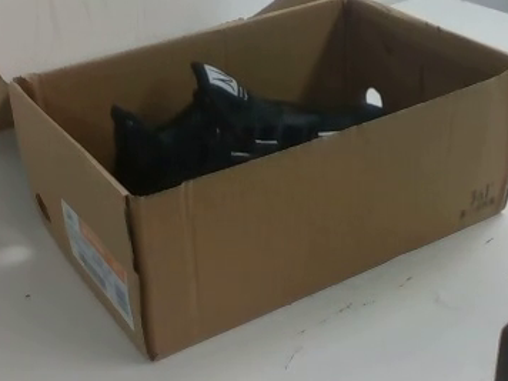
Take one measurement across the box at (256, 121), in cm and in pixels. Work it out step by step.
Actual size ≈ 34.9 cm
Edges: (42, 213), (459, 36)
Size in pixels = √((459 - 42)² + (213 - 36)²) = 453 px
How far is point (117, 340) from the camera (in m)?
0.580
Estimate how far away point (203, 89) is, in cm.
65.2
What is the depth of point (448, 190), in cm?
63.4
